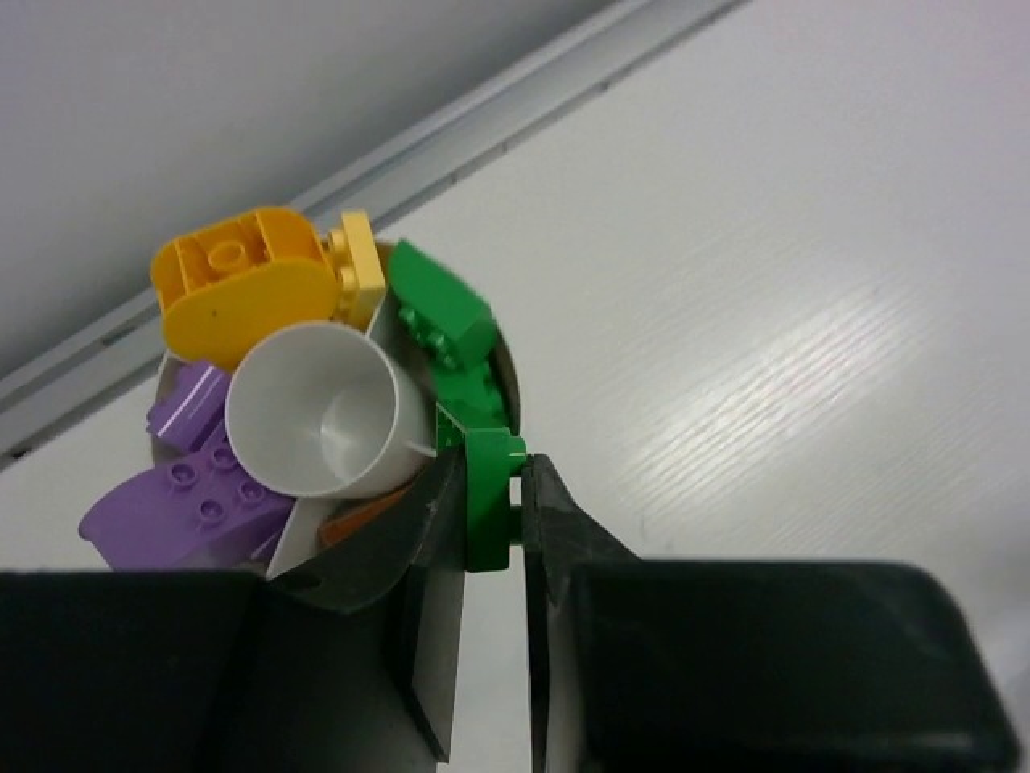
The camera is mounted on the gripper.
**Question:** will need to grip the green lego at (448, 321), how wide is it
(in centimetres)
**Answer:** Approximately 2.6 centimetres

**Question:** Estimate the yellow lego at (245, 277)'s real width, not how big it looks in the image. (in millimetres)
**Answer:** Approximately 42 millimetres

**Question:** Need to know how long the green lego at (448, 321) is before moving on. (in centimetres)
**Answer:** Approximately 4.9 centimetres

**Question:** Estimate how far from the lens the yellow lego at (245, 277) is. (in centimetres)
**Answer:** Approximately 21.0 centimetres

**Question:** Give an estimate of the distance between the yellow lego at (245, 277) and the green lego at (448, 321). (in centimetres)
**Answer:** Approximately 6.9 centimetres

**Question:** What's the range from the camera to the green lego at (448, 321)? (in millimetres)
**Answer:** Approximately 220 millimetres

